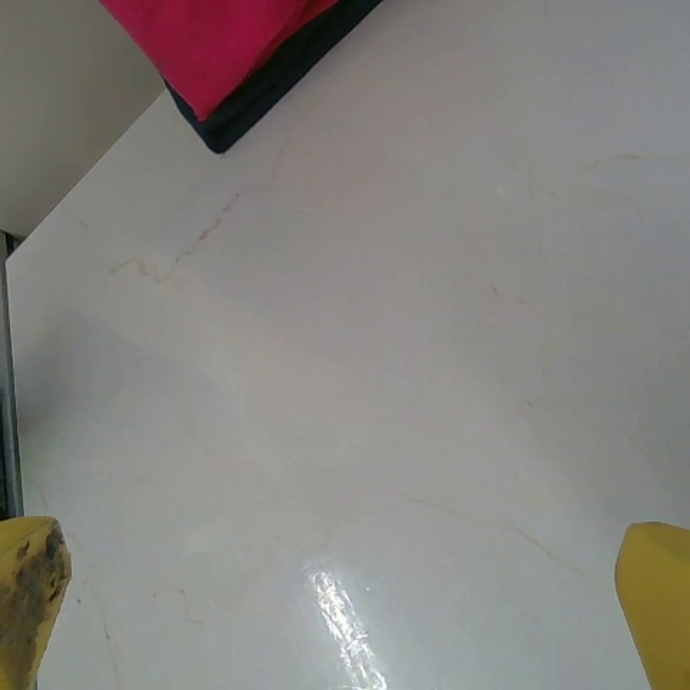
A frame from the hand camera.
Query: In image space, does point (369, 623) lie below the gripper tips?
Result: Yes.
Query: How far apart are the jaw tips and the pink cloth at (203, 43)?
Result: Close to 13.2 inches.
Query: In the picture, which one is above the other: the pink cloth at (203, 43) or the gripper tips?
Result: The pink cloth at (203, 43) appears above the gripper tips in the picture.
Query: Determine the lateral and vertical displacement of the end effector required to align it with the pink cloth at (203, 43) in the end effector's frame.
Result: You'd move 3.3 inches left and 3.2 inches up.
